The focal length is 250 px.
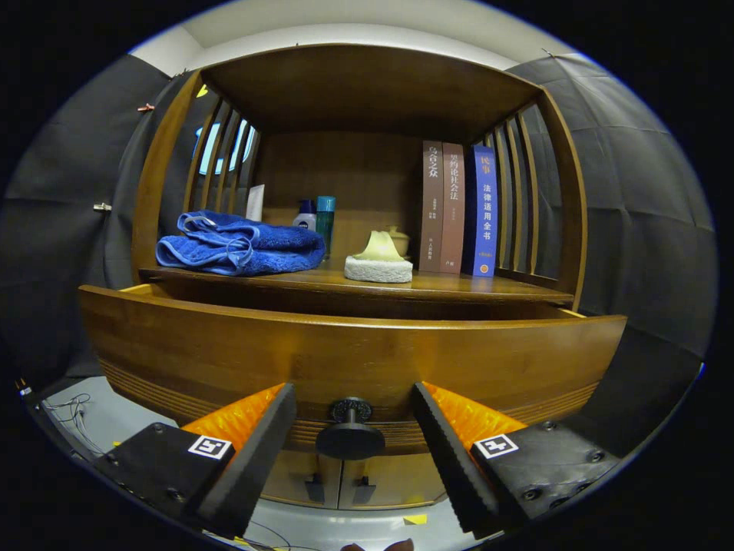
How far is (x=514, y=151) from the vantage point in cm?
35.3

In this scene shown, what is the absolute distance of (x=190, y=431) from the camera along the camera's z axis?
6.6cm

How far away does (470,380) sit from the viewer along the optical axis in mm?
143

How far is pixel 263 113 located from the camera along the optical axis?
0.402m

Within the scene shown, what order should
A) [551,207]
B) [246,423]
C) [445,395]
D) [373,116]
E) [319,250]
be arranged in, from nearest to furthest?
[246,423], [445,395], [319,250], [373,116], [551,207]

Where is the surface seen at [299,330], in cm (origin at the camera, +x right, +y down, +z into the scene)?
(-3.8, 3.5, 13.5)

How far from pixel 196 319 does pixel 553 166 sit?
3.676ft

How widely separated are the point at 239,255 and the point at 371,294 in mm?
129

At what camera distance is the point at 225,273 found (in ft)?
0.716

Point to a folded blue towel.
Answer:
(239, 244)

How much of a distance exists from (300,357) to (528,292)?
0.819 ft

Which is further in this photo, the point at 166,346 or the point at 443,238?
the point at 443,238

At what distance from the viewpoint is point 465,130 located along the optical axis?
450 millimetres

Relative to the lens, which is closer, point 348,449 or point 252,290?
point 348,449

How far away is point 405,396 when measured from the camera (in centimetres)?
14.1

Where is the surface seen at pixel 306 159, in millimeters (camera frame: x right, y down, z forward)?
(-141, -320, 532)

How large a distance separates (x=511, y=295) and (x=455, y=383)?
13.9 centimetres

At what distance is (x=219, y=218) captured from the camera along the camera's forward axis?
1.039ft

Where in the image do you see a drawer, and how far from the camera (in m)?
(352, 356), 0.138 m

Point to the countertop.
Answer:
(451,284)
